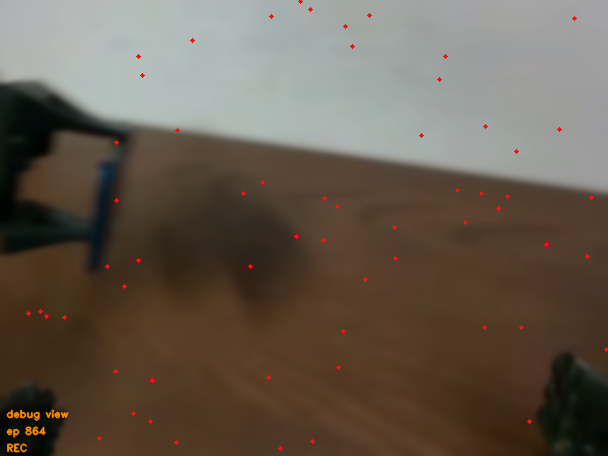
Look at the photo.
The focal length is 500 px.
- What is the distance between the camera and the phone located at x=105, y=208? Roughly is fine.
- 305 mm
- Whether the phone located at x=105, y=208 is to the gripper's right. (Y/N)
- N
